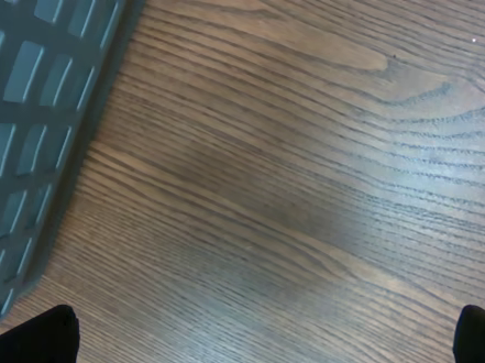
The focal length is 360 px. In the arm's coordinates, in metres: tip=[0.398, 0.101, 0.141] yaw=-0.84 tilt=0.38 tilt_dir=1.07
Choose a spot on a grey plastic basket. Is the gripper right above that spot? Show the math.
Grey plastic basket: at (11, 59)
Where the gripper would land: (288, 227)
Error right in the picture ≈ -0.107 m
Error up in the picture ≈ 0.083 m
Picture right, in the arm's axes = (cos(yaw), sin(yaw)) = (cos(-0.84), sin(-0.84)) = (0.667, -0.745)
Picture up, in the arm's axes = (-sin(yaw), cos(yaw)) = (0.745, 0.667)
Move = error right × picture right + error up × picture up = -0.107 × (0.667, -0.745) + 0.083 × (0.745, 0.667) = (-0.010, 0.135) m
New position = tip + move = (0.398, 0.101) + (-0.010, 0.135) = (0.388, 0.236) m
Distance to move = √((-0.010)² + 0.135²) = 0.135 m
Lined up (within 0.02 m)? 0.135 ≥ 0.02, so no
